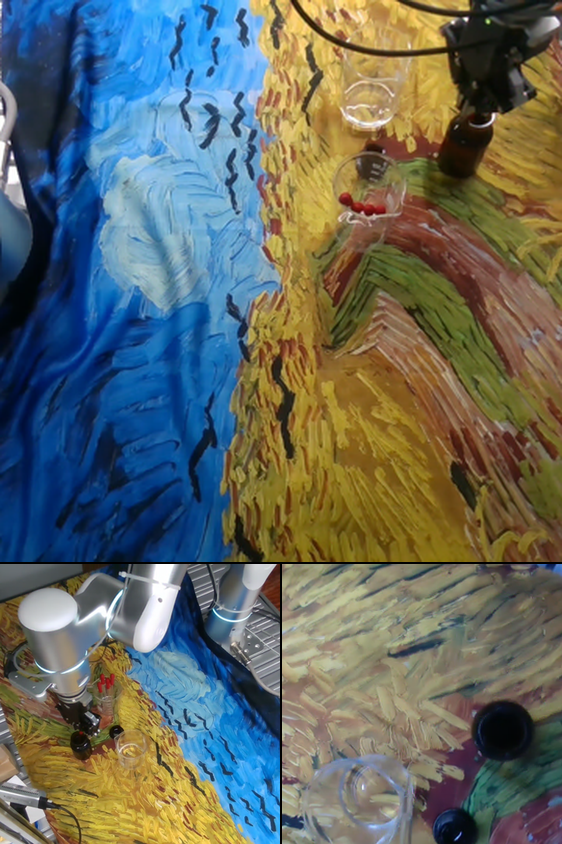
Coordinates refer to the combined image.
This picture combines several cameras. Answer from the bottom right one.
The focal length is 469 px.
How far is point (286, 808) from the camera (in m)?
0.514
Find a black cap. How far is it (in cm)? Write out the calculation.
Location: (455, 827)
Opposite edges: (434, 840), (475, 820)
Span in the image = √((475 - 434)² + (840 - 820)²) = 46 px
Real span ≈ 4.6 cm
Depth = focal length × real span / span in the image = 469 × 4.6 / 46 = 46.9 cm
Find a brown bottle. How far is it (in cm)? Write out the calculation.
Location: (501, 731)
Opposite edges: (472, 731), (534, 731)
Span in the image = 534 - 472 = 62 px
Real span ≈ 5.2 cm
Depth = focal length × real span / span in the image = 469 × 5.2 / 62 = 39.3 cm
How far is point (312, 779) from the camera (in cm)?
51.0
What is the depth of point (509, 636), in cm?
48.3
